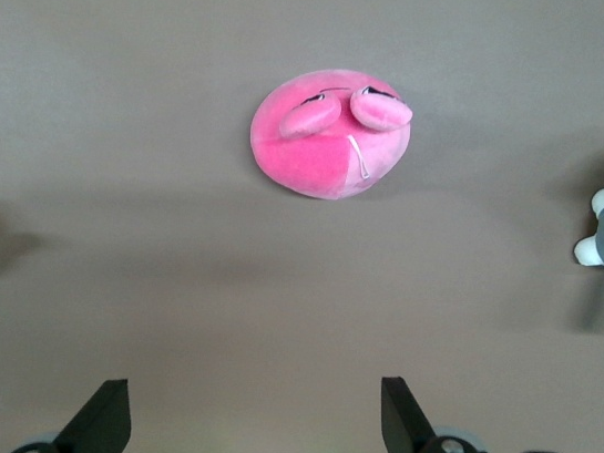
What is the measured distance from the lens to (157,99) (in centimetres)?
56.8

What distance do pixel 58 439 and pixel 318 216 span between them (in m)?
0.499

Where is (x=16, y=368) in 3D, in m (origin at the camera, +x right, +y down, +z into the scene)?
(-0.456, 0.226, 0.658)

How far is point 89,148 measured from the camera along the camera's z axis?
583 millimetres

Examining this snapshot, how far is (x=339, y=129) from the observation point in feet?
1.450

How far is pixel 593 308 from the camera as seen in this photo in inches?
24.47

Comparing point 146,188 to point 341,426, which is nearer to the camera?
point 146,188

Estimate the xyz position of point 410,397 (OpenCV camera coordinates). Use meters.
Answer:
(0.033, 0.052, 0.132)

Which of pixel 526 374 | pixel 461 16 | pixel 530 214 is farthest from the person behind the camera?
pixel 526 374

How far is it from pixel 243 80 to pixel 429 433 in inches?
20.54

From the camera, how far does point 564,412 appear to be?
2.152 ft

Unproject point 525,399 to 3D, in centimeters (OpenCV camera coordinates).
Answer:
(33.6, 26.0, 65.3)

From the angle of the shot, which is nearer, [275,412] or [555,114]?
[555,114]

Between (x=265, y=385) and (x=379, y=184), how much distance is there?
1.148 feet

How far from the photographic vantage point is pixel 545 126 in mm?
570

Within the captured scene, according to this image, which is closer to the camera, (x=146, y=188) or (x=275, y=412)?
(x=146, y=188)

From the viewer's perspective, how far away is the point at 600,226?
0.576 metres

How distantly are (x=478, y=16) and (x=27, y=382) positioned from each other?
846mm

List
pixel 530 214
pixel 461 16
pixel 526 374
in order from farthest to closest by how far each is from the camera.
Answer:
1. pixel 526 374
2. pixel 530 214
3. pixel 461 16

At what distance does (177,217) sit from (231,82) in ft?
0.655

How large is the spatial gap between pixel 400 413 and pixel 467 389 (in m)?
0.601

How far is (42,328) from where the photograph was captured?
0.643m

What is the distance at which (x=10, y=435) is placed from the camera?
0.684 meters
